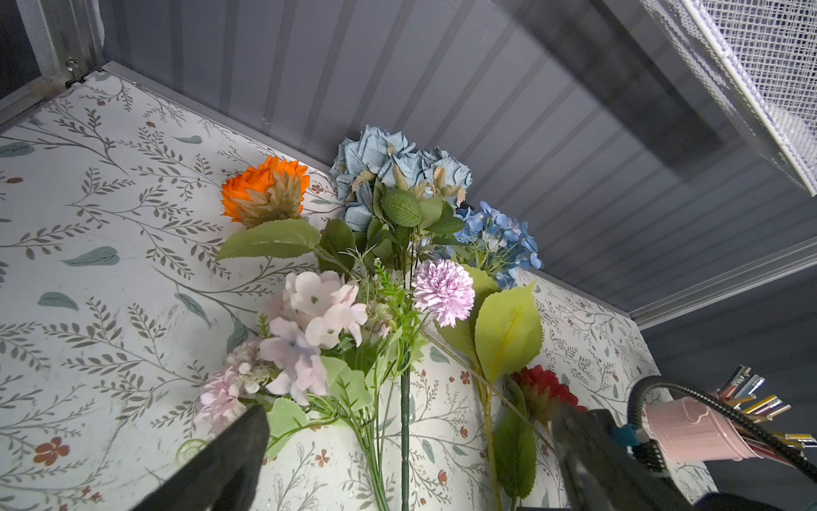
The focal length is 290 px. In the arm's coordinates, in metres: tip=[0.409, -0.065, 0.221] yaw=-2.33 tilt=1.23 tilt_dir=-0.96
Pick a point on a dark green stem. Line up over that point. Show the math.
Dark green stem: at (404, 442)
Going straight down, the gripper lands at: (278, 479)
Offset right in the picture ~ 0.097 m
Offset up in the picture ~ 0.027 m
Picture right, in the arm's axes = (cos(yaw), sin(yaw)) = (cos(-2.33), sin(-2.33)) = (-0.688, -0.725)
Picture up, in the arm's axes = (-sin(yaw), cos(yaw)) = (0.725, -0.688)
Move = offset right * picture right + offset up * picture up = 0.097 * (-0.688, -0.725) + 0.027 * (0.725, -0.688) = (-0.047, -0.089) m
Goal = tip + move = (0.409, -0.065) + (-0.047, -0.089) = (0.362, -0.154) m
Distance to move = sqrt((-0.047)**2 + (-0.089)**2) = 0.101 m
Lined up before the move (within 0.02 m)? 0.101 >= 0.02, so no
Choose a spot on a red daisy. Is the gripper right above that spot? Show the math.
Red daisy: at (541, 388)
Going straight down, the gripper lands at: (278, 479)
Offset right in the picture ~ 0.295 m
Offset up in the picture ~ 0.096 m
Picture right, in the arm's axes = (cos(yaw), sin(yaw)) = (cos(-2.33), sin(-2.33)) = (-0.688, -0.725)
Picture up, in the arm's axes = (-sin(yaw), cos(yaw)) = (0.725, -0.688)
Move = offset right * picture right + offset up * picture up = 0.295 * (-0.688, -0.725) + 0.096 * (0.725, -0.688) = (-0.133, -0.280) m
Goal = tip + move = (0.409, -0.065) + (-0.133, -0.280) = (0.276, -0.345) m
Distance to move = sqrt((-0.133)**2 + (-0.280)**2) = 0.310 m
Lined up (within 0.02 m)? 0.310 >= 0.02, so no
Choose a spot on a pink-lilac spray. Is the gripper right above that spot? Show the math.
Pink-lilac spray: at (309, 337)
Going straight down, the gripper lands at: (278, 479)
Offset right in the picture ~ -0.020 m (measured in the arm's xy plane; from this camera angle, the point appears right of the landing spot)
Offset up in the picture ~ 0.062 m
Picture right, in the arm's axes = (cos(yaw), sin(yaw)) = (cos(-2.33), sin(-2.33)) = (-0.688, -0.725)
Picture up, in the arm's axes = (-sin(yaw), cos(yaw)) = (0.725, -0.688)
Move = offset right * picture right + offset up * picture up = -0.020 * (-0.688, -0.725) + 0.062 * (0.725, -0.688) = (0.059, -0.028) m
Goal = tip + move = (0.409, -0.065) + (0.059, -0.028) = (0.468, -0.093) m
Distance to move = sqrt(0.059**2 + (-0.028)**2) = 0.065 m
Lined up (within 0.02 m)? 0.065 >= 0.02, so no
